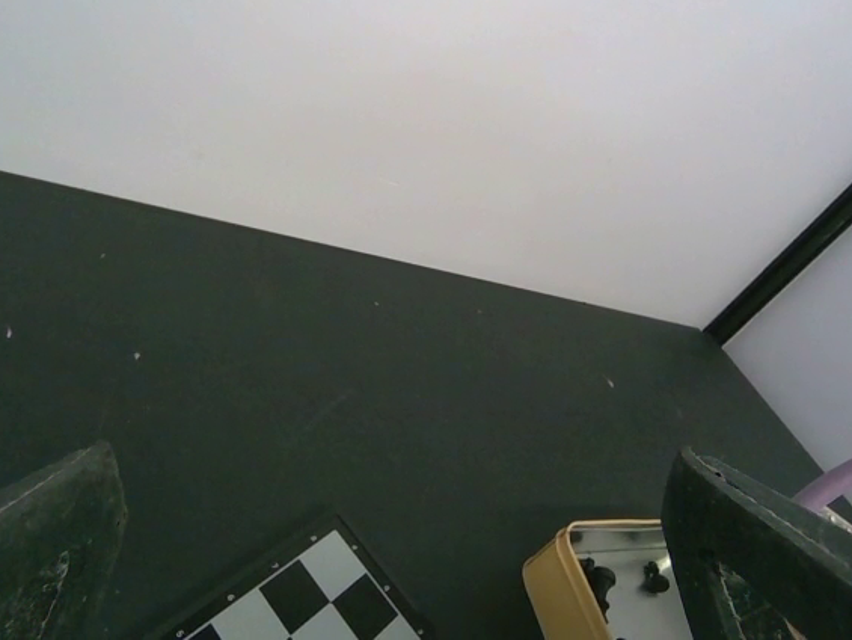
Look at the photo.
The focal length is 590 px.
(1) Which direction and how far sideways to align the fingertips with the chessboard located at (x=320, y=587)?
Solution: left by 4.5 centimeters
(2) So how far away from us is the chessboard located at (x=320, y=587) in this picture?
Solution: about 35.2 centimeters
